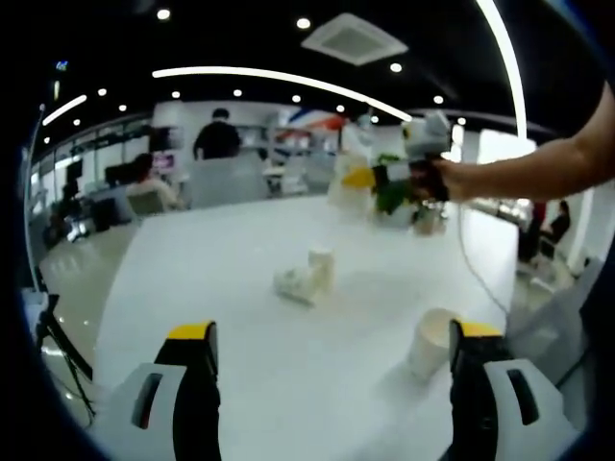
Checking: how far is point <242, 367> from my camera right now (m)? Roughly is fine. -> approx. 0.23m
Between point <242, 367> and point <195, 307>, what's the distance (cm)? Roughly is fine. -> approx. 17cm
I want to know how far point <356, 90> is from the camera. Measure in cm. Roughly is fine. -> approx. 387cm
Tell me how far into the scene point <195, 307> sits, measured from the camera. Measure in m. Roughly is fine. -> approx. 0.31m
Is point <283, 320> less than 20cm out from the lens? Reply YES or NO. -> NO
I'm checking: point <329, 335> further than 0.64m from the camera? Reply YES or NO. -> NO
